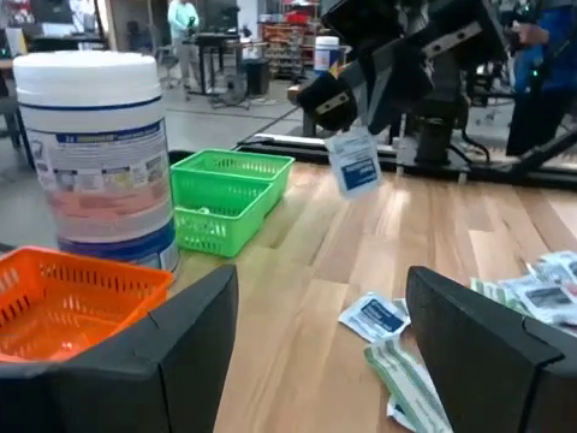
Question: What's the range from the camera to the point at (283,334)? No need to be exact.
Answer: Around 34cm

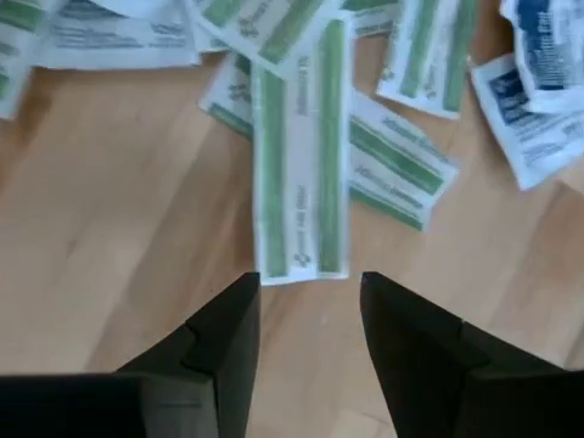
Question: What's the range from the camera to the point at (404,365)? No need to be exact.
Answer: Around 8cm

